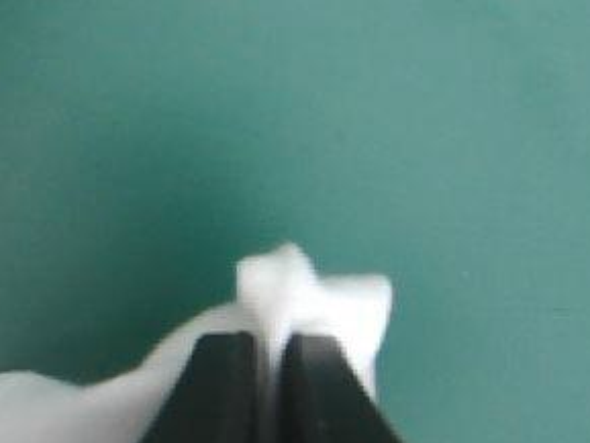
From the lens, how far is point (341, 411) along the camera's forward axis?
0.100 metres

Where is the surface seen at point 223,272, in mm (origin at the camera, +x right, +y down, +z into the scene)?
(-14, 10, 196)

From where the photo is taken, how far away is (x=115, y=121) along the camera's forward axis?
0.631 ft

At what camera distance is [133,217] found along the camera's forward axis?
194mm

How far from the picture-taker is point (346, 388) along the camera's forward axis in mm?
105

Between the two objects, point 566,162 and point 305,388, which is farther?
point 566,162

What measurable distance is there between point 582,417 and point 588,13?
0.260 ft

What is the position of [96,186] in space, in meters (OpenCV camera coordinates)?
(-0.038, -0.007, 0.192)

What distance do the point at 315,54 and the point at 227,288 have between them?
0.049 meters

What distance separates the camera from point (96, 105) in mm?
192

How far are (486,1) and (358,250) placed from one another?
5.6cm

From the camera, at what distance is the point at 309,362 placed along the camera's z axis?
11.0cm

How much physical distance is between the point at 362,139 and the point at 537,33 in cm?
4.1

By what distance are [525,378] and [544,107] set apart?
5.3cm

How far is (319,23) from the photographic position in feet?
0.643

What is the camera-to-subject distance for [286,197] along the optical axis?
0.196 meters

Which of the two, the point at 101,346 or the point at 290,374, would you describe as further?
the point at 101,346

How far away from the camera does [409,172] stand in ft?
0.648

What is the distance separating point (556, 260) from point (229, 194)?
0.065m

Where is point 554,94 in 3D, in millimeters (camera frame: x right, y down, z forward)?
(51, -25, 201)
